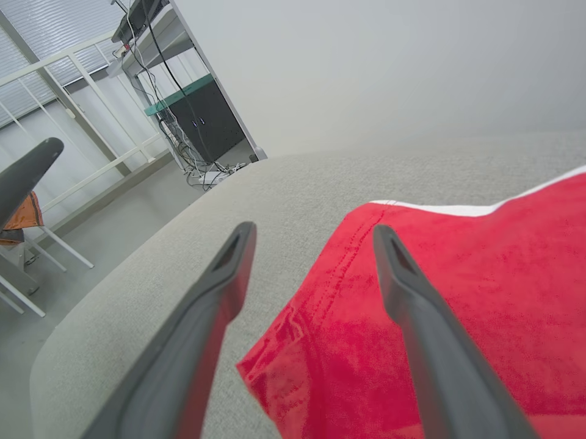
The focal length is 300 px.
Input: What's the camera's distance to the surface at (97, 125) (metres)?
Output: Approximately 2.634 m.
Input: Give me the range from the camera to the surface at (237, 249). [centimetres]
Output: About 9.4 cm.
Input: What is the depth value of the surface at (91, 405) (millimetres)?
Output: About 255 mm.
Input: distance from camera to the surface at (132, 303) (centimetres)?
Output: It's 34.4 cm away.
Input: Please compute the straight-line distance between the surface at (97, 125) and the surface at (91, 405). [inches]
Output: My estimate is 116.7 in.
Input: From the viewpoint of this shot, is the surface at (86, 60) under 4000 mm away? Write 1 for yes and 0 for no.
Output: 1
